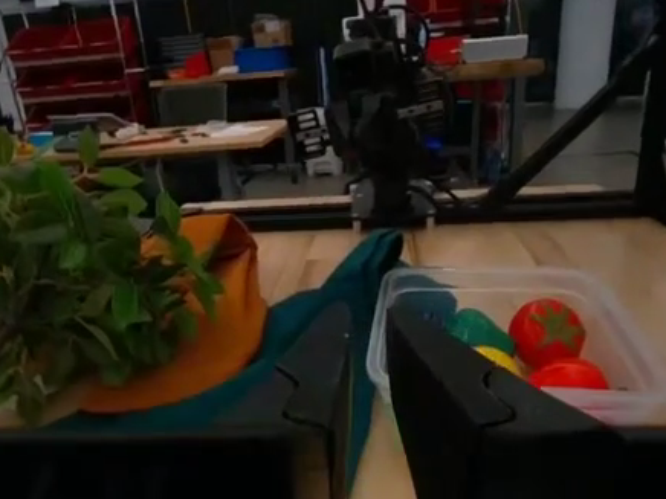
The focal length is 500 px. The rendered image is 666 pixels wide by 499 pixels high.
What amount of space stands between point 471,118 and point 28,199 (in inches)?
122.21

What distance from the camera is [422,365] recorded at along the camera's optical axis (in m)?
0.078

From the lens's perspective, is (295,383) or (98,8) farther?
(98,8)

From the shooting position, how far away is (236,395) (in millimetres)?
366

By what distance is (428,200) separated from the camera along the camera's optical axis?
73.6 cm

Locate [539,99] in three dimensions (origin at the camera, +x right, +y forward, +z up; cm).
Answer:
(190.8, 457.1, 138.2)

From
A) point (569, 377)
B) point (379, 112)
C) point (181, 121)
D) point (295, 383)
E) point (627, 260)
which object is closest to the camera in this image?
point (295, 383)

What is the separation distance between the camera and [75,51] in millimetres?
4472

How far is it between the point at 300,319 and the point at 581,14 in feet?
16.098

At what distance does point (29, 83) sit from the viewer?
453.3 cm

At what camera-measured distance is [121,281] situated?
0.358 meters

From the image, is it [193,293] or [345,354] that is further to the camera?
[193,293]

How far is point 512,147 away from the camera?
267.0cm

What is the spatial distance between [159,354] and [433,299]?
0.776 feet

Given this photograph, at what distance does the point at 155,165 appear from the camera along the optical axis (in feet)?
8.606

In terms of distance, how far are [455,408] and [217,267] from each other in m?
0.528

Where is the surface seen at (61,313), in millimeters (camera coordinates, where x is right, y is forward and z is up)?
(-208, 374, -49)

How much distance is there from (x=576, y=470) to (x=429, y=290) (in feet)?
1.298

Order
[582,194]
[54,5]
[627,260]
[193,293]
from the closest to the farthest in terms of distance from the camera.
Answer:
[193,293], [627,260], [582,194], [54,5]

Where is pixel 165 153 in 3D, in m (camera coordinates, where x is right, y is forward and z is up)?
(-0.742, 2.171, 0.426)

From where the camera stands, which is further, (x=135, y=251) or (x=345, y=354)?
(x=135, y=251)

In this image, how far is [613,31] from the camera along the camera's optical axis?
14.213ft

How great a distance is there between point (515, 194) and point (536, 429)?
27.80 inches
